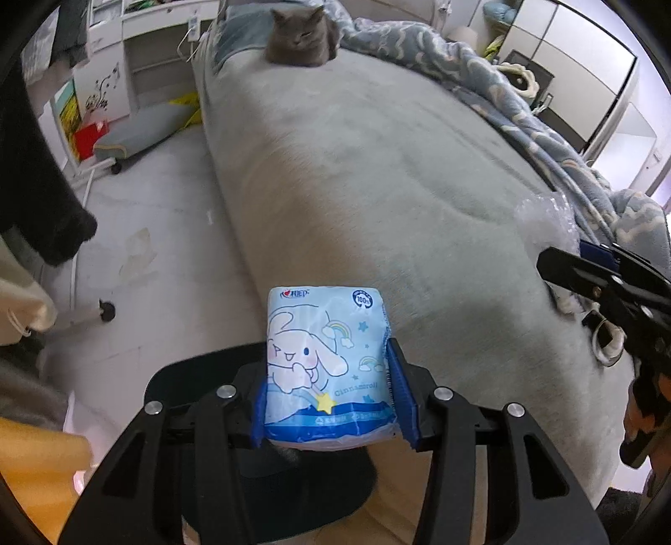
range to the point at [199, 328]	51.7 centimeters.
the point at [196, 281] or the point at [297, 253] farther away	The point at [196, 281].
the point at [380, 461] range from camera	19.8 centimeters.
the point at [408, 396] depth estimate	7.8 centimeters.
